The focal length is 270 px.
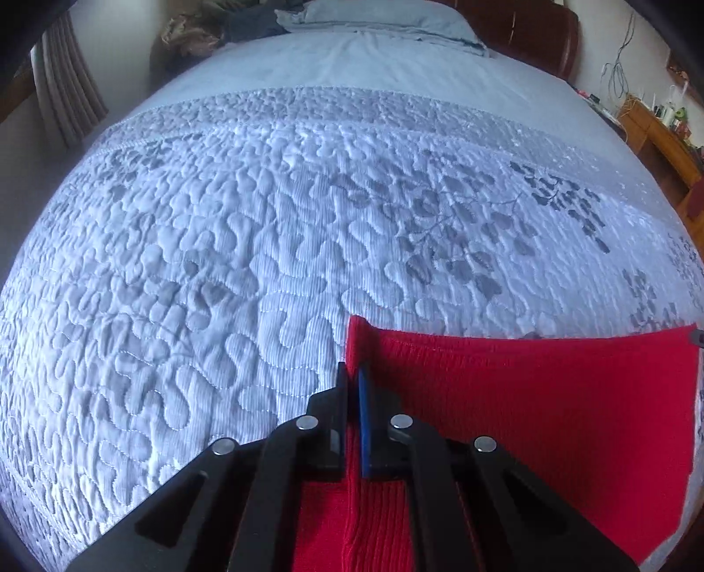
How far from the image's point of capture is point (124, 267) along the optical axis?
6.74 inches

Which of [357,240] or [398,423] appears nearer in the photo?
[398,423]

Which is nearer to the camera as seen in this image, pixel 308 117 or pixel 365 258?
pixel 365 258

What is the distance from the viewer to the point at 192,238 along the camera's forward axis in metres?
0.191

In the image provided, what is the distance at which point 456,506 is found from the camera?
0.132 ft

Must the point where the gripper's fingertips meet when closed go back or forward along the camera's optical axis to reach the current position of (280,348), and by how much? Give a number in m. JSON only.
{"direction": "forward", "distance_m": 0.028}

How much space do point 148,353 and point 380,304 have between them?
16.2 centimetres

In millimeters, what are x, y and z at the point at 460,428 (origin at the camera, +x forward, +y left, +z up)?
(121, -57, -67)

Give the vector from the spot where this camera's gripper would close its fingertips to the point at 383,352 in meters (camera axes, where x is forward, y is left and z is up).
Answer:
(0.003, -0.016, 0.008)

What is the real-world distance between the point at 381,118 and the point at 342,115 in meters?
0.054

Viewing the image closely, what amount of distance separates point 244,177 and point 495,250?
0.244m

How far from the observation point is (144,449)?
0.357 ft

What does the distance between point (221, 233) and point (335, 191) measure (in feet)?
0.346

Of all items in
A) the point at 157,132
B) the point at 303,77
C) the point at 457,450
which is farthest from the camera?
the point at 303,77

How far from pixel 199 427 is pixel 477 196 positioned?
0.312 m

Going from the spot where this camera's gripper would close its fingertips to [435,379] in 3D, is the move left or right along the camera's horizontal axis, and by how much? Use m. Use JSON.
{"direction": "right", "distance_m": 0.044}

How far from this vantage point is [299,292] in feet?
0.586

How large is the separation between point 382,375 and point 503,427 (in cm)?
7.7

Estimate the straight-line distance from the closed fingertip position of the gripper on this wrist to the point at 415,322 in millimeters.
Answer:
61

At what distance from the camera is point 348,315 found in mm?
172

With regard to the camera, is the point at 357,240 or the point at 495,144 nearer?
the point at 357,240

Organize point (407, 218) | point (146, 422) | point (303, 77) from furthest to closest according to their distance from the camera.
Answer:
point (303, 77) → point (407, 218) → point (146, 422)

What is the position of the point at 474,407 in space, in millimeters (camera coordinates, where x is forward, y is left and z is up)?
(125, -65, -57)

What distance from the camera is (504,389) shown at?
130mm

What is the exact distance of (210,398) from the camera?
0.135 metres

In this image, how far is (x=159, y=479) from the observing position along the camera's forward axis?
101 millimetres

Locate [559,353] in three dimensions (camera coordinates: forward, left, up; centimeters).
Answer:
(14.2, -14.2, -3.7)
